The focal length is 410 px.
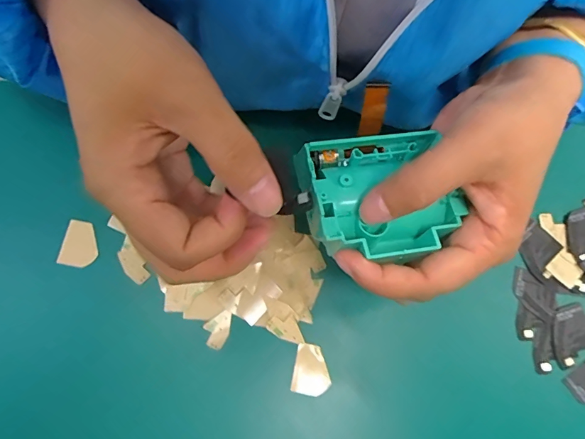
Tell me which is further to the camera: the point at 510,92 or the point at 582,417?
the point at 582,417

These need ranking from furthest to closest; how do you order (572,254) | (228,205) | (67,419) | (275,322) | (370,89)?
(67,419)
(572,254)
(275,322)
(370,89)
(228,205)

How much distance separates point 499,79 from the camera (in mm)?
213

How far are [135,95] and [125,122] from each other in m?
0.01

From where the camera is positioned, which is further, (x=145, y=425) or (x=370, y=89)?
(x=145, y=425)

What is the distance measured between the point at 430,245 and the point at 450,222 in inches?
0.67

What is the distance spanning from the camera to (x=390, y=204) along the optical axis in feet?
0.58

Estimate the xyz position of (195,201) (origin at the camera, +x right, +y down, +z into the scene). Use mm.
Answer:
(-55, -10, 229)

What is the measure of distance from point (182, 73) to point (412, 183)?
103mm

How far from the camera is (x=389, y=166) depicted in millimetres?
209

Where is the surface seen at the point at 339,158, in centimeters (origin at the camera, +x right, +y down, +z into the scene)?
(2.5, -3.3, 21.5)

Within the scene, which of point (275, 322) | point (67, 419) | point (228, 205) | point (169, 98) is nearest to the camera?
point (169, 98)

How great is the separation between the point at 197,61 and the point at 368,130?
0.320ft

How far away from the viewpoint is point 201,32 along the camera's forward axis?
0.726ft

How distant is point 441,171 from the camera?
0.17m

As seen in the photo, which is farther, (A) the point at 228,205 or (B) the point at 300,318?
(B) the point at 300,318

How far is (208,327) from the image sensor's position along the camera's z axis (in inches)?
10.06

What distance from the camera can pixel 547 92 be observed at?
0.19 metres

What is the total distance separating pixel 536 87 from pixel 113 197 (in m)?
0.20

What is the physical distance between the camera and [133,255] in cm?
26.5

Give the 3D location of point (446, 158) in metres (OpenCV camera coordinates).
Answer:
(0.066, -0.026, 0.174)

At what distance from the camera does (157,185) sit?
0.543 feet

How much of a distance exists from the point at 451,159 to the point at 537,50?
10.0 cm
